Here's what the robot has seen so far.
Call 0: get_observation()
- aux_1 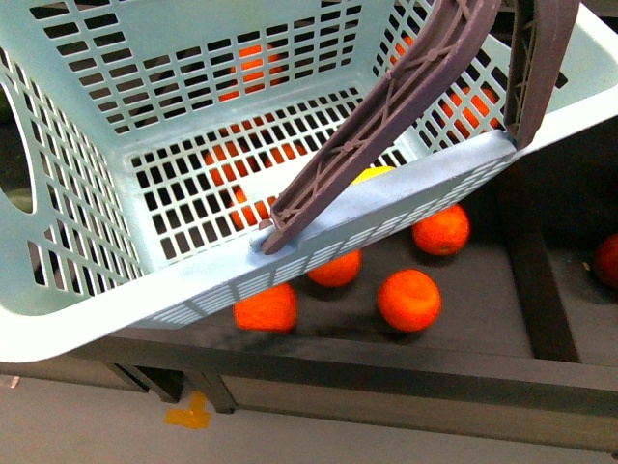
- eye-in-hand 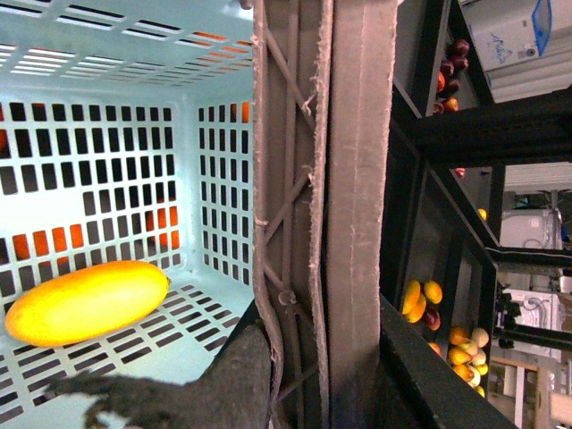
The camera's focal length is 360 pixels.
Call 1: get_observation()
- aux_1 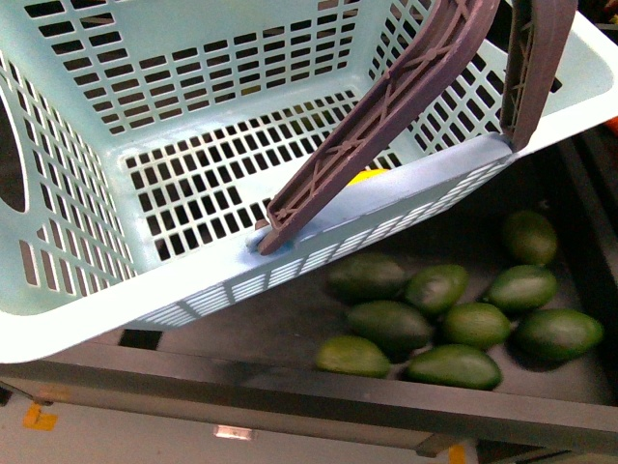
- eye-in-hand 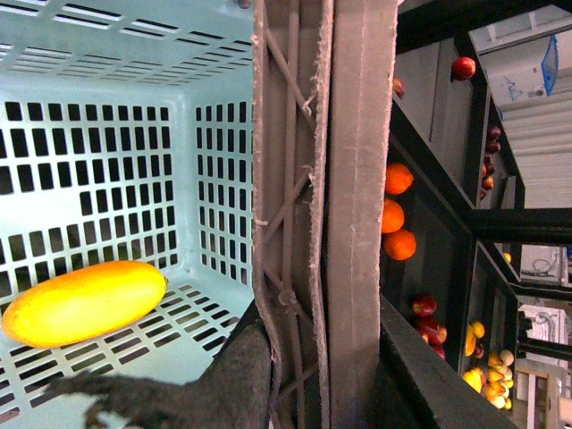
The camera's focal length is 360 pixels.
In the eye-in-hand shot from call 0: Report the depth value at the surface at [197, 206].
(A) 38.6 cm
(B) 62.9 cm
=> A
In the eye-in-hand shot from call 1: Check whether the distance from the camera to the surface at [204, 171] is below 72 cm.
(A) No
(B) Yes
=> B
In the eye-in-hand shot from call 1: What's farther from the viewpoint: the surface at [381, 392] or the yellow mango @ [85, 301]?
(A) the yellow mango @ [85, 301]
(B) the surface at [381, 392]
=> A
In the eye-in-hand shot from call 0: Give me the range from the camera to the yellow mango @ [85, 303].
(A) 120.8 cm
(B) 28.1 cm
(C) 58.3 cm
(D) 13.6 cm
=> B
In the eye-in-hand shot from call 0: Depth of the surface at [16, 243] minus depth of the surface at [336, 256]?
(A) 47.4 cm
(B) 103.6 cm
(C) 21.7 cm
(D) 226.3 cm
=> C
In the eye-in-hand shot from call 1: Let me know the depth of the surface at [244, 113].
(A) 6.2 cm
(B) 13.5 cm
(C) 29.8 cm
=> C
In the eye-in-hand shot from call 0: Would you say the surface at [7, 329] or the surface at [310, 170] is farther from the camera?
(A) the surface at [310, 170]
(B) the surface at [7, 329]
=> B
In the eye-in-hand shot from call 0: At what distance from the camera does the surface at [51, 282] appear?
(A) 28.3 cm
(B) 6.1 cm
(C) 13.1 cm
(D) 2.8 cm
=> A
